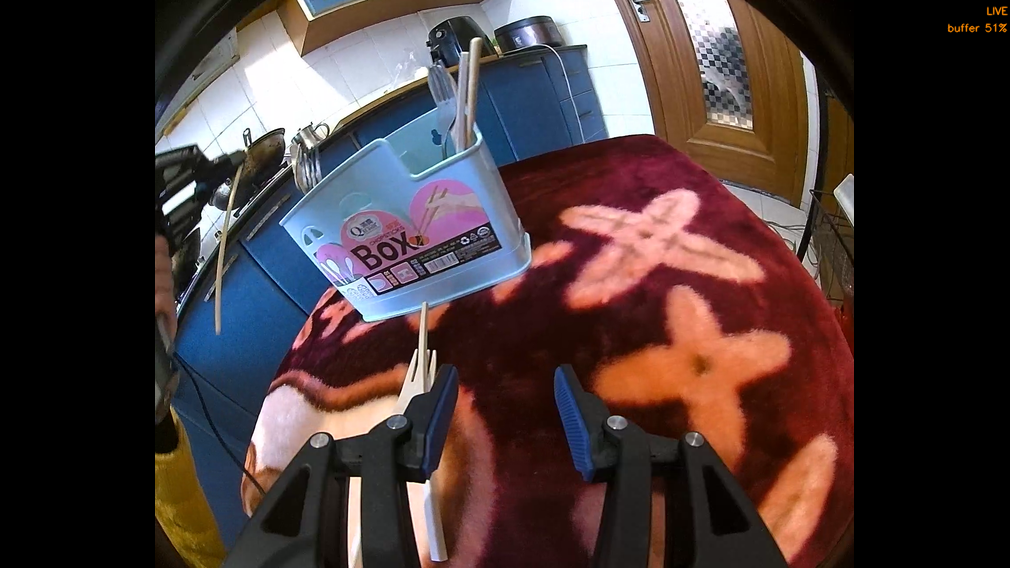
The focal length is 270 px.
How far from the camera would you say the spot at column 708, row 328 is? Approximately 11.3 cm.
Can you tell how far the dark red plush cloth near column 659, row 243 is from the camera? Approximately 17.6 cm.
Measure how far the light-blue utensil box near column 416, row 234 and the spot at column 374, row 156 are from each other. Approximately 6.6 cm.
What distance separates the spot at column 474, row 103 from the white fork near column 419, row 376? Approximately 17.1 cm.
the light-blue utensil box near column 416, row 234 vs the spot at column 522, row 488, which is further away The light-blue utensil box near column 416, row 234.
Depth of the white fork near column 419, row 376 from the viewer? Approximately 16.6 cm.
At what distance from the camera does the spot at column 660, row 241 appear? Approximately 17.7 cm.
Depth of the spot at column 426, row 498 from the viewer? Approximately 10.3 cm.
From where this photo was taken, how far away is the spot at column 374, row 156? Approximately 14.5 cm.
